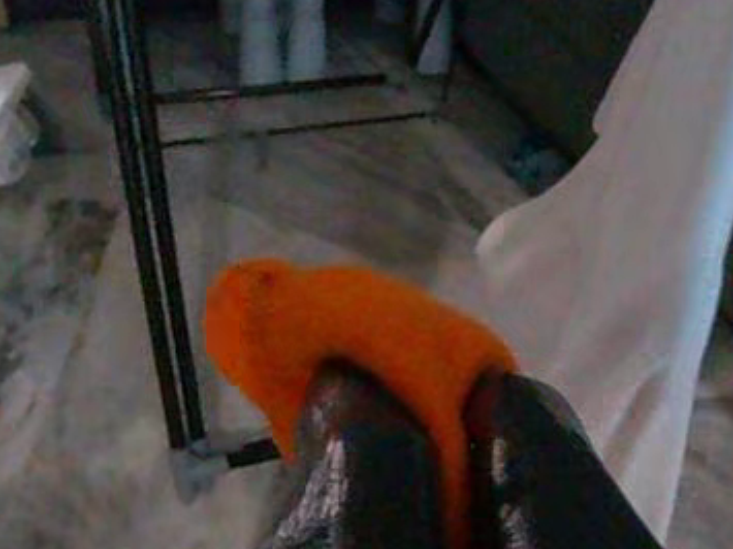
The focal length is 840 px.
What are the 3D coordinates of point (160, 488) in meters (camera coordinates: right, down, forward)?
(-0.212, 0.219, 0.845)

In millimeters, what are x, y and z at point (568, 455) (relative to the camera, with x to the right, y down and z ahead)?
(17, 15, 67)

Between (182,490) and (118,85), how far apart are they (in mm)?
392

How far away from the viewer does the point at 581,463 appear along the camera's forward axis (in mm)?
67

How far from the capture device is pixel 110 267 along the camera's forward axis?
1.088m

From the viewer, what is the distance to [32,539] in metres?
0.787

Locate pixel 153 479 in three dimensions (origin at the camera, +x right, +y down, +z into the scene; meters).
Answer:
(-0.220, 0.213, 0.853)

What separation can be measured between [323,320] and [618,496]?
3.3 cm

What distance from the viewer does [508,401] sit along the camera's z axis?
0.240 feet

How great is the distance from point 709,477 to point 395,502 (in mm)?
979

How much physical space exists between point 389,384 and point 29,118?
3.846ft

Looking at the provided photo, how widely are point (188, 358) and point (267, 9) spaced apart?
80.2 cm

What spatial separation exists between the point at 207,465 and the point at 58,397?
0.219 meters

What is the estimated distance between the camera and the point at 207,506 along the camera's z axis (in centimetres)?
83.5

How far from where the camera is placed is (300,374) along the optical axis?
8.6 cm

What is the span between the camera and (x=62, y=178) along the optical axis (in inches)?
48.04

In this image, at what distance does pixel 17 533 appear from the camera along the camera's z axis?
792 mm

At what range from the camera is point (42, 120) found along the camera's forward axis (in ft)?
4.026
